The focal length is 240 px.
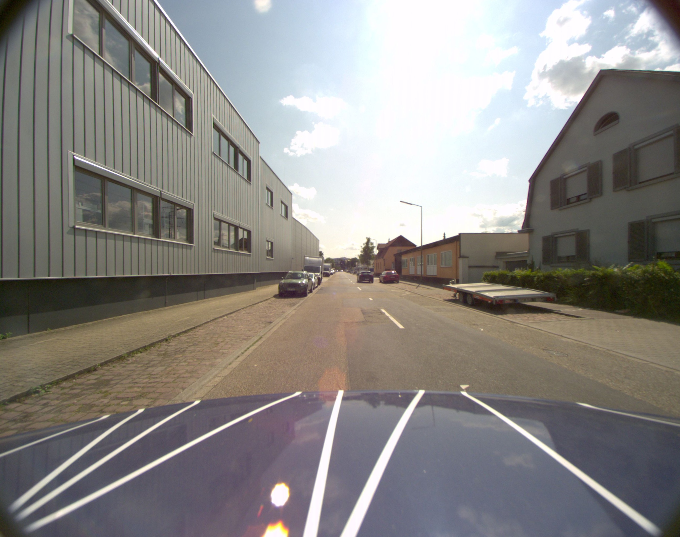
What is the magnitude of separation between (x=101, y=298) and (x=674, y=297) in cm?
1600

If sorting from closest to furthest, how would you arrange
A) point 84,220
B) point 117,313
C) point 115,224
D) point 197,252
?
point 117,313, point 84,220, point 115,224, point 197,252

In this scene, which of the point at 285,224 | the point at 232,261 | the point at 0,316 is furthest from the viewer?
the point at 285,224

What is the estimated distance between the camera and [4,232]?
485cm

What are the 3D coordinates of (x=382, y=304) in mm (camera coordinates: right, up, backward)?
(2406, -1902, -13872)

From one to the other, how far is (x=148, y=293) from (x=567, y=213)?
19.9 m

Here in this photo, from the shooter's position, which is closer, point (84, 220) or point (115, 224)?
point (84, 220)

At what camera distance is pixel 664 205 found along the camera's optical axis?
29.2ft

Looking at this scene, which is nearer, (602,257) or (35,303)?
(35,303)

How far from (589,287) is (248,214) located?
17194 millimetres

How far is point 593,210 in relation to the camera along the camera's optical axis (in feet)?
37.2

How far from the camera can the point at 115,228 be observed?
8.79 m

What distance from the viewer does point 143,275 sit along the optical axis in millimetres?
8051

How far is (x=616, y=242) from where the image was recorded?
10.4m

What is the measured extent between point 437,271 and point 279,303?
16.2m

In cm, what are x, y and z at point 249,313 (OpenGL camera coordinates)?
(-371, -170, -960)

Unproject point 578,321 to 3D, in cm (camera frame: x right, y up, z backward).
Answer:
(847, -180, -852)

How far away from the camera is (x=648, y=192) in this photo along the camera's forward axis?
9.44 m

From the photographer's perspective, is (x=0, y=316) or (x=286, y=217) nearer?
(x=0, y=316)

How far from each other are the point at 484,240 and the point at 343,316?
14.2 m

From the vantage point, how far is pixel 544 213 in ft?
46.3

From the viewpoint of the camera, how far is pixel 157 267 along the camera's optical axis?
860 centimetres

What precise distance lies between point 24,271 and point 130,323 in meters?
2.64
